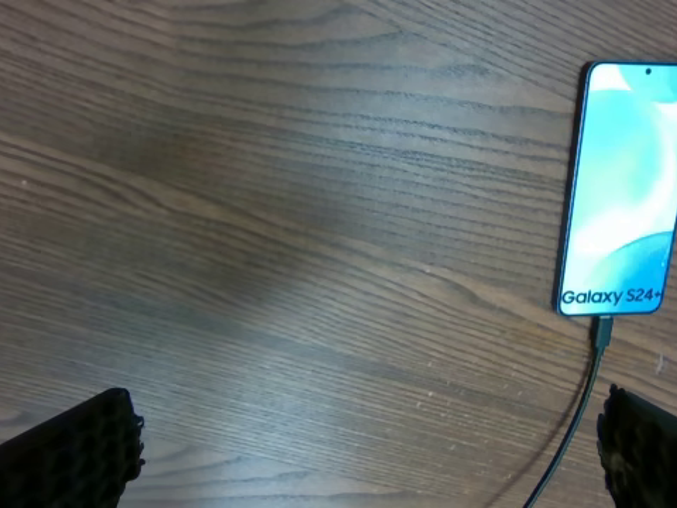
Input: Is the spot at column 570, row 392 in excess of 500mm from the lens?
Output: no
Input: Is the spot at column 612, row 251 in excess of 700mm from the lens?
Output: no
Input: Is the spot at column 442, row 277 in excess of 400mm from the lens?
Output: no
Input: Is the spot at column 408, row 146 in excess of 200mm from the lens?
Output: yes
